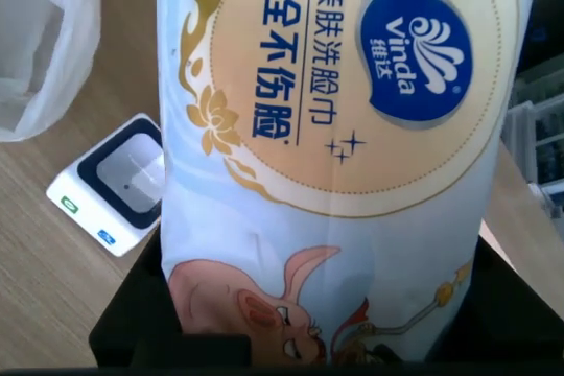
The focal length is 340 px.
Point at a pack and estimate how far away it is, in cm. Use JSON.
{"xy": [336, 179], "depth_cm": 6.3}
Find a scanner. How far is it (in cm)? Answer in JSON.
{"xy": [123, 188], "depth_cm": 31.8}
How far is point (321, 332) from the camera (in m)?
0.071
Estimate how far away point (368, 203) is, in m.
0.064
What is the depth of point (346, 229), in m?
0.065
